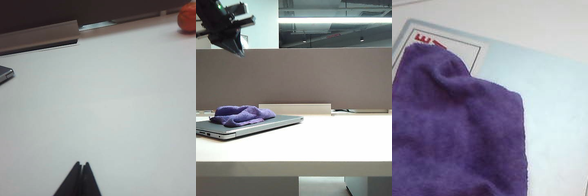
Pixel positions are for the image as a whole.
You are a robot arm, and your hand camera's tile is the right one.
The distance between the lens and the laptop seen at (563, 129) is 33.5 centimeters.
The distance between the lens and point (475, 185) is 26.1 centimeters.
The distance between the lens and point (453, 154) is 30.5 centimeters.
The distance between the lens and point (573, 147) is 32.5 centimeters.
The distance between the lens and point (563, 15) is 44.3 centimeters.
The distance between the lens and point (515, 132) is 30.2 centimeters.
